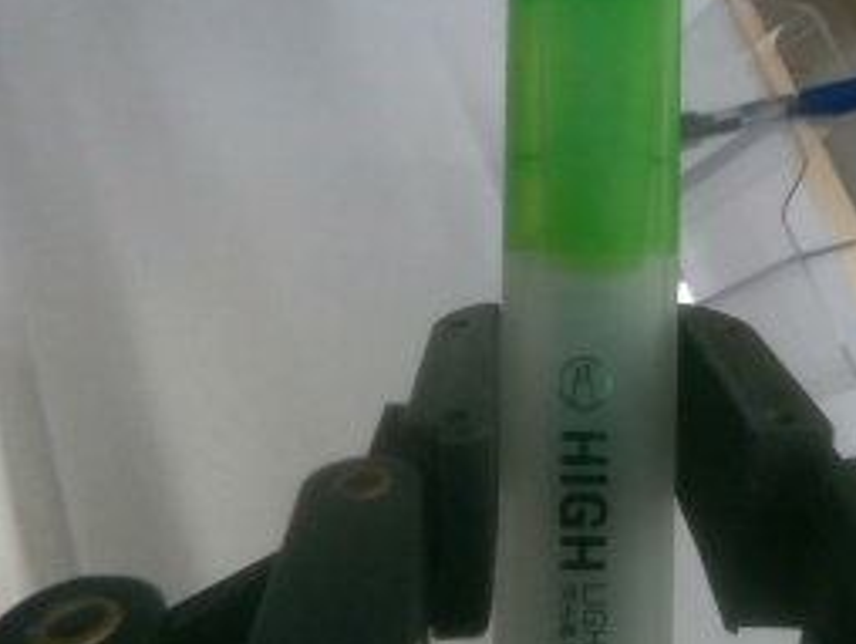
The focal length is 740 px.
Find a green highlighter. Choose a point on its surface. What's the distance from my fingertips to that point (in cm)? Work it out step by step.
Where the fingertips would meet: pixel (579, 356), depth ~ 11.2 cm
Green highlighter: pixel (591, 328), depth ~ 7.8 cm
Ahead = object depth - fingertip depth = 7.8 - 11.2 = -3.4 cm
Right of the fingertips ~ -0.1 cm
Down from the fingertips ~ -0.5 cm
Distance = sqrt(ahead**2 + right**2 + down**2) = sqrt((-3.4)**2 + (-0.1)**2 + (-0.5)**2) = 3.4 cm
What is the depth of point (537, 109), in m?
0.080
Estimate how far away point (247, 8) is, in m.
0.243
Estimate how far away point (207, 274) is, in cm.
20.3
